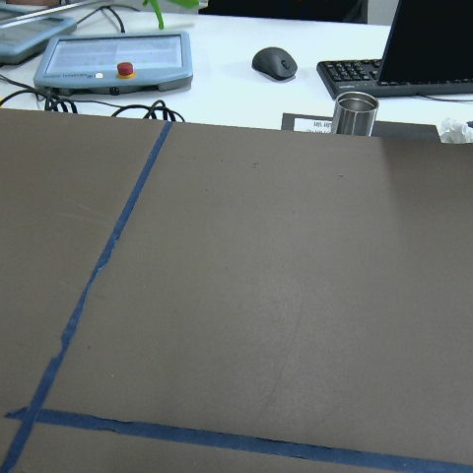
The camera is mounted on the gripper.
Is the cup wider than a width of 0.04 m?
yes
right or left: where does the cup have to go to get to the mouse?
left
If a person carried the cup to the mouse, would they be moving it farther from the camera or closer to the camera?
farther
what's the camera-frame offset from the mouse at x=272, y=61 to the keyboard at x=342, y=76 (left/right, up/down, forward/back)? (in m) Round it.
right by 0.13 m, then down by 0.04 m, then back by 0.03 m
